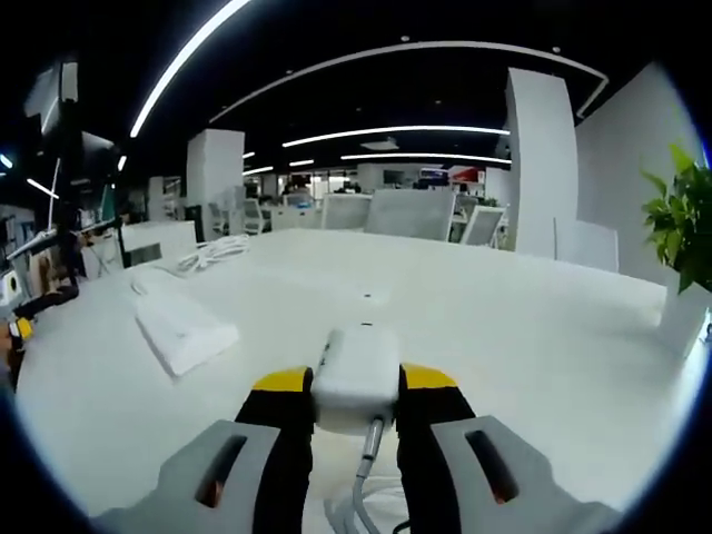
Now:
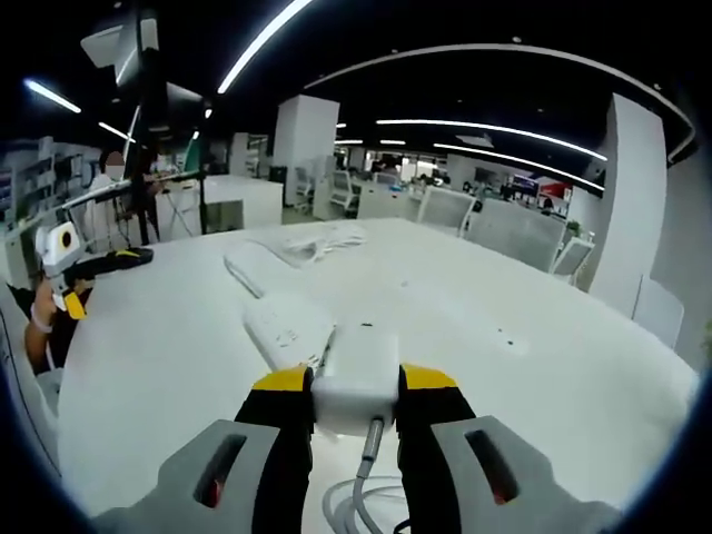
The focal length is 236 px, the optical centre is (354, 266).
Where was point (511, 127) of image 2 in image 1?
[412, 124]
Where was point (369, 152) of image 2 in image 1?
[281, 177]
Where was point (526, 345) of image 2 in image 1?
[393, 297]
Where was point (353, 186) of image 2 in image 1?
[263, 211]
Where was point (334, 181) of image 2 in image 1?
[245, 211]
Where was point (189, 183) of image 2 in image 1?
[109, 231]
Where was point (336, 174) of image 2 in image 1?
[246, 202]
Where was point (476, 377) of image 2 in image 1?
[318, 328]
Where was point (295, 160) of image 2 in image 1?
[207, 196]
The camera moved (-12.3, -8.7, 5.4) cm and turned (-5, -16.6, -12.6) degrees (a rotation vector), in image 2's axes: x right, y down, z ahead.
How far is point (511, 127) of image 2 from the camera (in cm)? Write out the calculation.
In image 1: (412, 124)
Lens distortion: too large to triangulate
Estimated depth ≈ 303.5 cm
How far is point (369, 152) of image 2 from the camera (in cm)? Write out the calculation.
In image 1: (281, 177)
Lens distortion: too large to triangulate
Estimated depth ≈ 482.2 cm
